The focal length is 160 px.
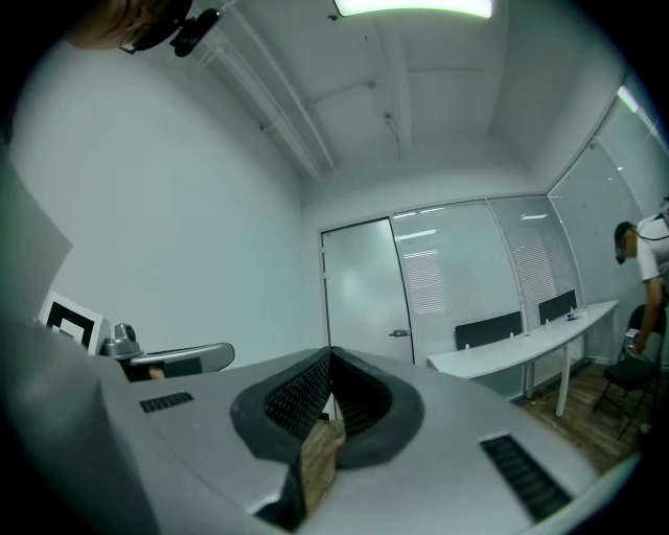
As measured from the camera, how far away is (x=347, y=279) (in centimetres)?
182.6

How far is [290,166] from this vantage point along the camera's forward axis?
7.217 ft

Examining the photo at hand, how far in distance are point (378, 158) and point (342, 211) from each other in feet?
3.609

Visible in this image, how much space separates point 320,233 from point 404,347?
1.690 metres

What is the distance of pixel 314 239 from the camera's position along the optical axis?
82.61 inches

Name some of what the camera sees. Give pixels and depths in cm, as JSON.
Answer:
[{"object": "door", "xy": [366, 294], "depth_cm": 171.2}]

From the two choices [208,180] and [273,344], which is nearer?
[208,180]

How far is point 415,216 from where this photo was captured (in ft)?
5.656

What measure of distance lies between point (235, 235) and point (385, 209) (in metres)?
1.674

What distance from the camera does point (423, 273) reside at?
154.8 centimetres

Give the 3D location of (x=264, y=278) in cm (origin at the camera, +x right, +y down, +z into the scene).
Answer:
(-63.7, 10.4, 140.3)

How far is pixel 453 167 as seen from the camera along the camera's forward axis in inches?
65.83

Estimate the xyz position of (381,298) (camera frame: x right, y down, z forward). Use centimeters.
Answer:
(51.2, 33.4, 164.7)

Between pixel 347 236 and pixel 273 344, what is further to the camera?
pixel 347 236

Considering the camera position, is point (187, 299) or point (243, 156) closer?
point (187, 299)

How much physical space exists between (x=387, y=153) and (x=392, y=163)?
0.272 m

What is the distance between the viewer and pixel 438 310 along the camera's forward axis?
1.405 meters

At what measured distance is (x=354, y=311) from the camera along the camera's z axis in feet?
5.592
